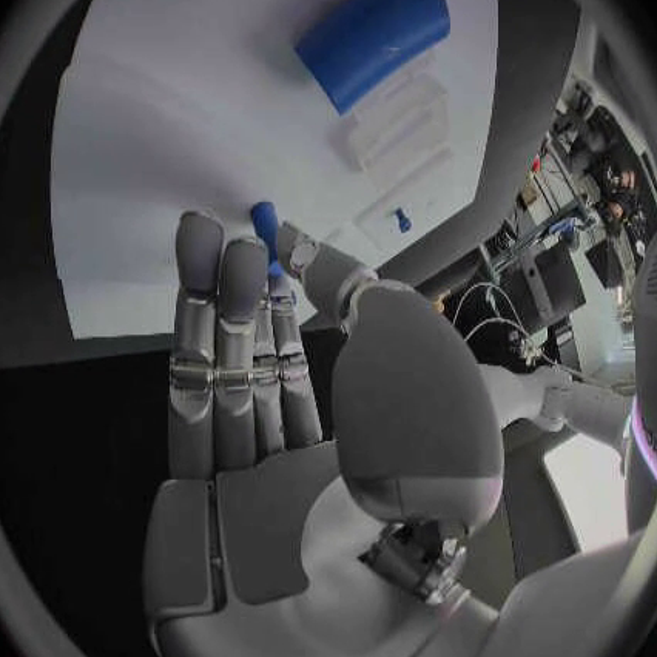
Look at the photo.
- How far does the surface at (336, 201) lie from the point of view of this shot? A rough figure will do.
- Somewhere near 17 centimeters.
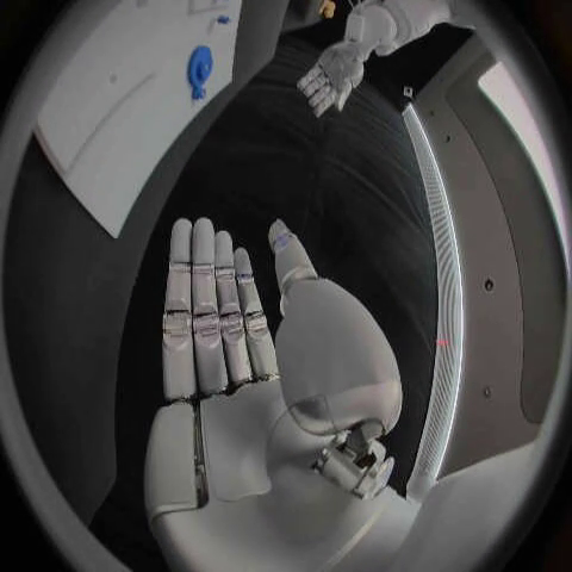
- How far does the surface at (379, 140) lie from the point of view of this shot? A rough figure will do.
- Somewhere near 110 centimeters.
